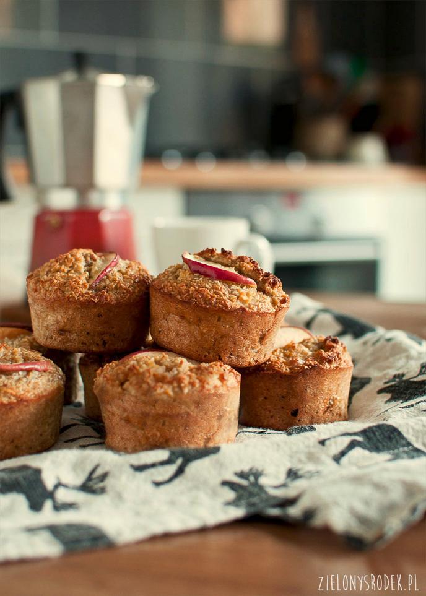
Find the depth of the muffin located at (167, 401). Tell me briefly. Answer: About 57.8 centimetres.
Could you estimate how much farther the white ceramic mug located at (207, 238) is from the camera than the red apple peel located at (215, 270)? Tell me briefly. Answer: Just about 24.6 centimetres.
How far from the camera would you say the crispy muffin top located at (163, 376) is? Answer in a sentence. Answer: It's roughly 58.9 centimetres from the lens.
Along the viewing direction, how far away is the red moka pot base located at (82, 233)? Answer in a sentence. Answer: I'd estimate 91.3 centimetres.
Depth check: is the surface at (99, 195) in front of the surface at (115, 285) from the camera's point of view? Answer: no
Depth to the surface at (89, 299), please. Answer in a sentence. Answer: The surface at (89, 299) sits about 64.8 centimetres away.
Distance of the surface at (34, 414) from the lens? Answer in a sentence. Answer: It's about 59.3 centimetres away.
How far is the surface at (89, 299) away from the red moka pot base located at (82, 233)? Tell me briefly. Answer: Roughly 27.3 centimetres in a straight line.
